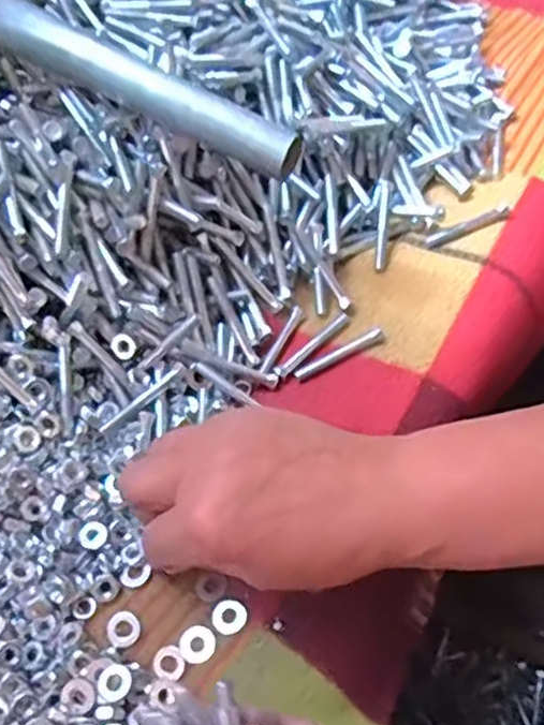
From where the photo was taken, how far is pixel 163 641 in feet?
1.10

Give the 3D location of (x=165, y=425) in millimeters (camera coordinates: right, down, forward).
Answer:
(-58, 35, 383)

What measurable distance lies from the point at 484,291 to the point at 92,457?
0.824ft

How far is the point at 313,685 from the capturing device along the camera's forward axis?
320mm

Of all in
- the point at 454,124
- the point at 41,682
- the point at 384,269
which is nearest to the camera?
the point at 41,682

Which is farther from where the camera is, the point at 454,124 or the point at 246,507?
the point at 454,124

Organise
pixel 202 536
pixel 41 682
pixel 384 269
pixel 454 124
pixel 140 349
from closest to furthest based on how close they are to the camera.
pixel 202 536, pixel 41 682, pixel 140 349, pixel 384 269, pixel 454 124

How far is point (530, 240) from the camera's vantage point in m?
0.46

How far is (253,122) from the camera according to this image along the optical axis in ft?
1.20

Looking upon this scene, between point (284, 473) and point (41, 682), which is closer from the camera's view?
point (284, 473)

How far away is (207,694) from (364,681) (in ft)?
0.27

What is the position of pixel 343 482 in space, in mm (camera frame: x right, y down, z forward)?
(31, 52, 299)

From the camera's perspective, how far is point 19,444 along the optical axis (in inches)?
14.10

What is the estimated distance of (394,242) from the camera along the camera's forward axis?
18.11 inches

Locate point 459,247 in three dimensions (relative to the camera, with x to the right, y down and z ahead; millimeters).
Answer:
(120, -72, 452)

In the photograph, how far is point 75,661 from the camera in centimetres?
33.2

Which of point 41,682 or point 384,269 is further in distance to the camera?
point 384,269

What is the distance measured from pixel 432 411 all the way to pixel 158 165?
0.20 m

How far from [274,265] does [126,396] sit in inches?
4.92

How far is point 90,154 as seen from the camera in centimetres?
40.0

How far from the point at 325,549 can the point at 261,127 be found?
0.21 m

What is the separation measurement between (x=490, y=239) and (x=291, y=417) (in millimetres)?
212

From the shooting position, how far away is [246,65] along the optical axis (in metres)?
0.45
